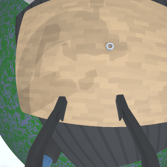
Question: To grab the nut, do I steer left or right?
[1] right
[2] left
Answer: [1] right

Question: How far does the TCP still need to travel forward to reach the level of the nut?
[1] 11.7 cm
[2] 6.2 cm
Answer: [1] 11.7 cm

